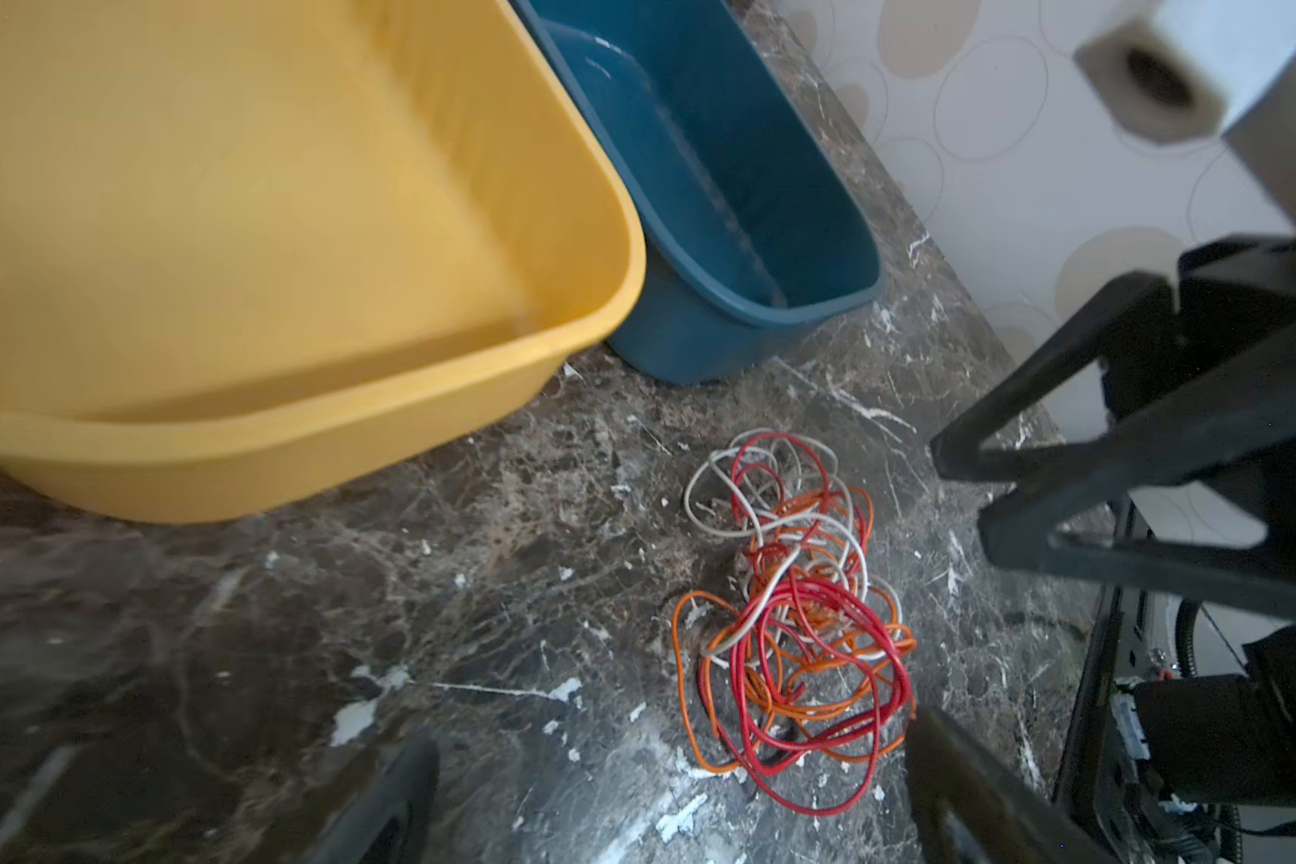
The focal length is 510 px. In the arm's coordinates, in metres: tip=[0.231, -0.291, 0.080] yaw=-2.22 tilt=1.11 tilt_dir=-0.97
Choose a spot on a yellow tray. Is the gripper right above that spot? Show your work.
Yellow tray: at (297, 227)
Where the gripper would land: (532, 759)
Gap right in the image ~ -0.101 m
Gap up in the image ~ 0.140 m
Image right, in the arm's axes = (cos(yaw), sin(yaw)) = (cos(-2.22), sin(-2.22)) = (-0.605, -0.797)
Image up, in the arm's axes = (-sin(yaw), cos(yaw)) = (0.797, -0.605)
Move = gap right * image right + gap up * image up = -0.101 * (-0.605, -0.797) + 0.140 * (0.797, -0.605) = (0.173, -0.004) m
New position = tip + move = (0.231, -0.291) + (0.173, -0.004) = (0.404, -0.295) m
Length of the move = sqrt(0.173**2 + (-0.004)**2) = 0.173 m
Lined up (within 0.02 m)? 0.173 >= 0.02, so no
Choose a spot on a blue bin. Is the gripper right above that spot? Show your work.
Blue bin: at (764, 258)
Where the gripper would land: (532, 759)
Gap right in the image ~ 0.103 m
Gap up in the image ~ 0.246 m
Image right, in the arm's axes = (cos(yaw), sin(yaw)) = (cos(-2.22), sin(-2.22)) = (-0.605, -0.797)
Image up, in the arm's axes = (-sin(yaw), cos(yaw)) = (0.797, -0.605)
Move = gap right * image right + gap up * image up = 0.103 * (-0.605, -0.797) + 0.246 * (0.797, -0.605) = (0.134, -0.231) m
New position = tip + move = (0.231, -0.291) + (0.134, -0.231) = (0.365, -0.522) m
Length of the move = sqrt(0.134**2 + (-0.231)**2) = 0.267 m
Lined up (within 0.02 m)? 0.267 >= 0.02, so no
